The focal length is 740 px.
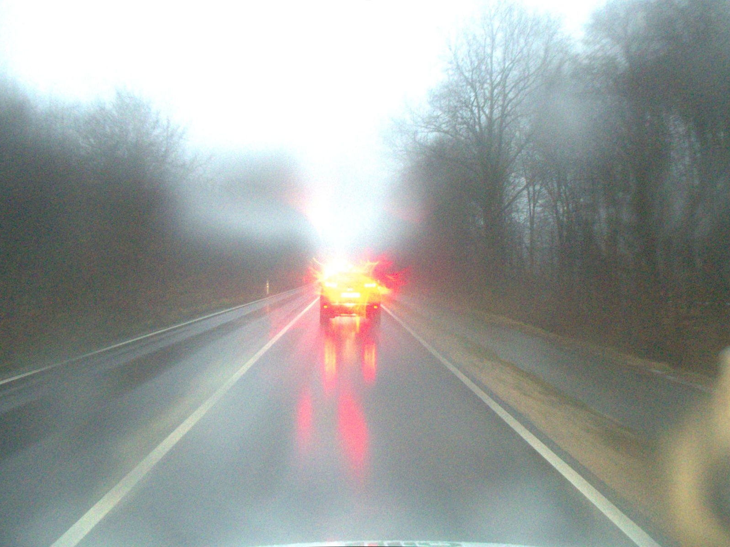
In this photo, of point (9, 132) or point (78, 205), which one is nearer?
point (9, 132)

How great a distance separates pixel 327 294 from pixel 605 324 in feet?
29.0

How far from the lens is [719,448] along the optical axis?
4.57 metres

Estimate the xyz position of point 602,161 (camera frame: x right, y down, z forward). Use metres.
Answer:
(7.72, -3.49, 23.96)

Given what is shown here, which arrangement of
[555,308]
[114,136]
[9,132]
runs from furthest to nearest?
[114,136], [555,308], [9,132]

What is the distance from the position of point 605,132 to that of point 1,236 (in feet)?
68.9

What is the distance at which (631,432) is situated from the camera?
24.8 feet

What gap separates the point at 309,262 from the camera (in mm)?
20051

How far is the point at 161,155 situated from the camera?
40.5m

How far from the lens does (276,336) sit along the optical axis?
16.9 metres

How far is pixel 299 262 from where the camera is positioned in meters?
20.0

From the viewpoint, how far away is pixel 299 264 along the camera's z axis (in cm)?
2005

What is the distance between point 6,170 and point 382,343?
15530 millimetres

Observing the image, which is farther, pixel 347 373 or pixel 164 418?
pixel 347 373

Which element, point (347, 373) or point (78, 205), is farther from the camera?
point (78, 205)

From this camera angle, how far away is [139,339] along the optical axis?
1719 centimetres

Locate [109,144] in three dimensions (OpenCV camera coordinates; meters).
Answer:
(-12.79, -6.17, 36.79)

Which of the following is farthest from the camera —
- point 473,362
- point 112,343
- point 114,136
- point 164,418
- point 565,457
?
point 114,136

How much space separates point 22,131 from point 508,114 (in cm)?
2633

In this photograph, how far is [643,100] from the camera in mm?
19415

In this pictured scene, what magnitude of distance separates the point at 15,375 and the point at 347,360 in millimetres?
9978

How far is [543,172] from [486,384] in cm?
1797

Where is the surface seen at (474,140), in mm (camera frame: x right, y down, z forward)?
(6137, -7134, 41230)
